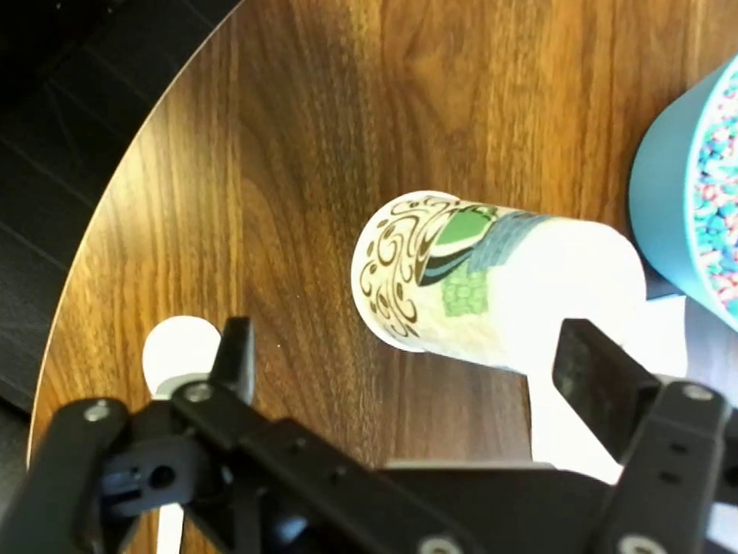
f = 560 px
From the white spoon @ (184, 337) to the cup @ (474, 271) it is 0.136m.
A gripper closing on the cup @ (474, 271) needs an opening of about 0.064m.
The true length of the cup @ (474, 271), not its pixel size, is 0.132m.
